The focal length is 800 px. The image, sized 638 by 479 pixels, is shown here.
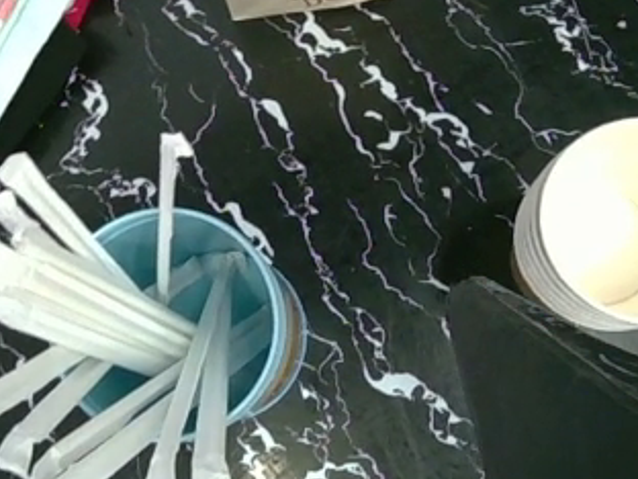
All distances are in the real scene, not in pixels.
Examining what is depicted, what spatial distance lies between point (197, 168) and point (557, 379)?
0.43m

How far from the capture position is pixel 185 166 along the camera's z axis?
1.725 ft

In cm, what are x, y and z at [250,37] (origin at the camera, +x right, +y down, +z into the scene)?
(-4.7, -13.8, 53.7)

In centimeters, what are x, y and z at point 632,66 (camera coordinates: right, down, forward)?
(19.6, -10.9, 51.7)

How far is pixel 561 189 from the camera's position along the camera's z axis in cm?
35.7

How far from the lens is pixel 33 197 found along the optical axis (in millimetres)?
323

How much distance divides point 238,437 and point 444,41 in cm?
28.5

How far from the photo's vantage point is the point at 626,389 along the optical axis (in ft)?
0.32

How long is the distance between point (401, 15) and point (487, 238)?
0.16 metres

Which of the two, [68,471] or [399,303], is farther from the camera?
[399,303]

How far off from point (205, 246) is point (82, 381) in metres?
0.10

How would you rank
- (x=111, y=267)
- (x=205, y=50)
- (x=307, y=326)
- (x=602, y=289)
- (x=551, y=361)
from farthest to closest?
(x=205, y=50) > (x=307, y=326) > (x=602, y=289) > (x=111, y=267) > (x=551, y=361)

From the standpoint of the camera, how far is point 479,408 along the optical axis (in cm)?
14.2

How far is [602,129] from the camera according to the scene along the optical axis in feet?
1.17

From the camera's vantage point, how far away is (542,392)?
115 millimetres

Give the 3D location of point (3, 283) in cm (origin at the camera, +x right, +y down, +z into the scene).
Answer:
(-12.7, 1.8, 31.1)

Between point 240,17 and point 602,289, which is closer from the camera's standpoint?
point 602,289

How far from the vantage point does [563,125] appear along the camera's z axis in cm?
51.4

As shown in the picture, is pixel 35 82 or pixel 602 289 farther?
pixel 35 82

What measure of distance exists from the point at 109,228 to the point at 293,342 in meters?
0.11

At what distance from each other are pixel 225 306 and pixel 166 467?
14.6 centimetres

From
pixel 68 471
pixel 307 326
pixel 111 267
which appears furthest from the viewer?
pixel 307 326

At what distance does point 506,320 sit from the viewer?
0.13 m
